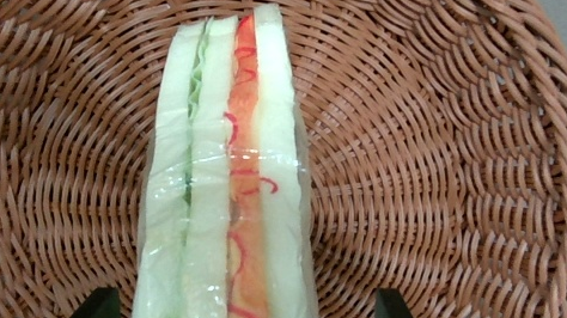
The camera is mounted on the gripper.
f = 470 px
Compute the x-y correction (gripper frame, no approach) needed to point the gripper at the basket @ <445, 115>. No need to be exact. Move the gripper 9 centimeters right and 6 centimeters up.
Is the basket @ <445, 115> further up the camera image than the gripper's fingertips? Yes.
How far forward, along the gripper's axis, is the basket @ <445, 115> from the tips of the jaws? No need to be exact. About 7 centimeters, forward only.
